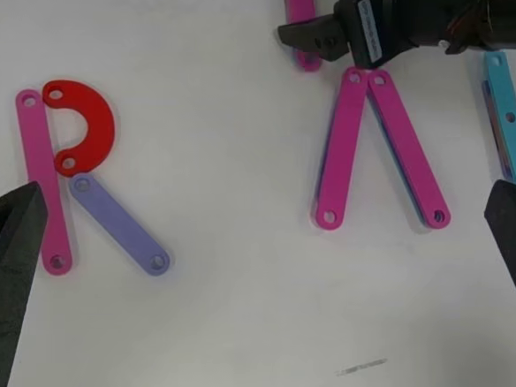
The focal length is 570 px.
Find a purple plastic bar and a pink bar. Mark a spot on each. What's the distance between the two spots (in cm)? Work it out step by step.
Purple plastic bar: at (27, 102), depth ≈ 39.2 cm
Pink bar: at (416, 172), depth ≈ 42.7 cm
Gap in the image plane ≈ 28.3 cm
Depth gap = 42.7 − 39.2 = 3.5 cm
Distance = √(gap in the image plane² + depth gap²) = √(28.3² + 3.5²) = 28.5 cm
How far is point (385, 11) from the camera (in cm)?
36.1
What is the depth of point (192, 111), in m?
0.415
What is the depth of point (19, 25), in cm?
40.6
